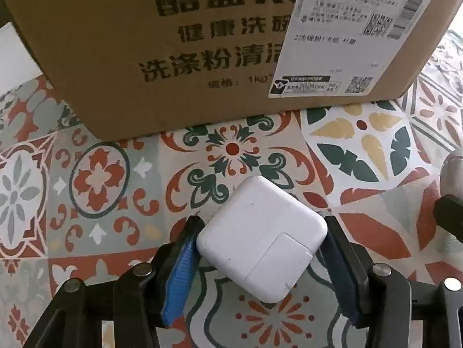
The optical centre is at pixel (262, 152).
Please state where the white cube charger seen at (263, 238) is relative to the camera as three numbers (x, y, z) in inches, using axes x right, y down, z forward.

(0.0, 1.3, 3.8)

